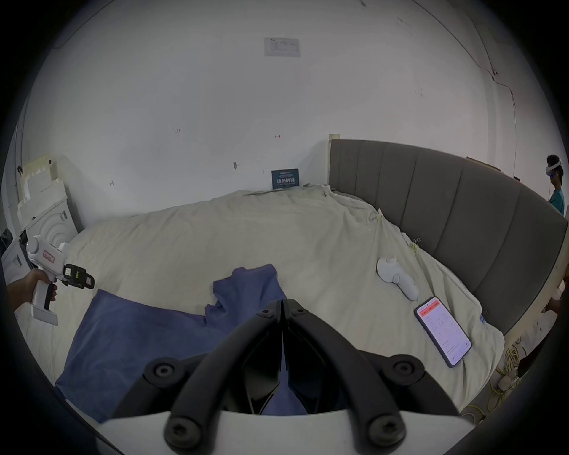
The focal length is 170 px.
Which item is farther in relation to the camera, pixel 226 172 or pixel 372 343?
pixel 226 172

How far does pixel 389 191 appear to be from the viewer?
50.6 centimetres

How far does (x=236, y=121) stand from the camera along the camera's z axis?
0.833 metres

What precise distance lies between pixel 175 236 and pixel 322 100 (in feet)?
3.630

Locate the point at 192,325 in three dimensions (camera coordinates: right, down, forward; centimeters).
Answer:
(-17.8, 18.7, 25.5)

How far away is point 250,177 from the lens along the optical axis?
1.013 meters

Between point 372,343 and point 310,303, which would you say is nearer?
point 372,343

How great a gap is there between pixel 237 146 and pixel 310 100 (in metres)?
0.541

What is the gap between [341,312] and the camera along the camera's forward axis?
0.286 m

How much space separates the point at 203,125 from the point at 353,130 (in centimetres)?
97.0

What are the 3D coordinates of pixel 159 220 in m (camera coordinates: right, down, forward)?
(-0.658, -0.040, 0.723)

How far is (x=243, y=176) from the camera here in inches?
39.39

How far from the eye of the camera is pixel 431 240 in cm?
34.5

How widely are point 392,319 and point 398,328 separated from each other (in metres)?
0.022

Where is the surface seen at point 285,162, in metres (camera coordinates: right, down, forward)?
(0.002, -0.415, 1.011)

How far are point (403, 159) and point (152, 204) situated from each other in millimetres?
1387

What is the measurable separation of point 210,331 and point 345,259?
34.6cm

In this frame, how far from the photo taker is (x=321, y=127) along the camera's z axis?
3.089ft

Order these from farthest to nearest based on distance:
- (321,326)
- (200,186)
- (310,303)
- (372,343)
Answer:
(200,186) > (310,303) > (372,343) > (321,326)

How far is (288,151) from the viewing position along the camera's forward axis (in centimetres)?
98.2

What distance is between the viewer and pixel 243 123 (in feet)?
2.783

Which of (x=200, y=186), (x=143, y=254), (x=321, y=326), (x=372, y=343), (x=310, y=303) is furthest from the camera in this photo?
(x=200, y=186)

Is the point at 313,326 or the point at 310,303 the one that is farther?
the point at 310,303
